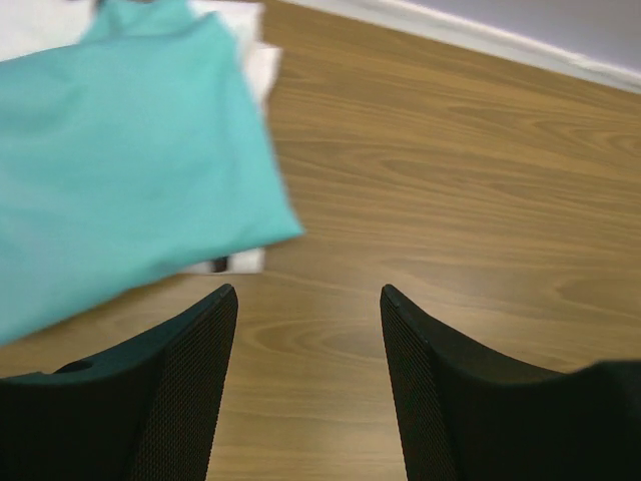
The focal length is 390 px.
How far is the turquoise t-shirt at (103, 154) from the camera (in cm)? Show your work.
Physical size ~ 16.7 cm
Edge pixels: (64, 47), (150, 281)
Size in pixels = sqrt((150 - 64)**2 + (281 - 47)**2) = 249 px
Distance from the camera = focal length * physical size / size in pixels = 390 * 16.7 / 249 = 26.2 cm
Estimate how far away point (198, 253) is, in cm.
26.1
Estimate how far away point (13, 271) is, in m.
0.243
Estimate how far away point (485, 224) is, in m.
0.385
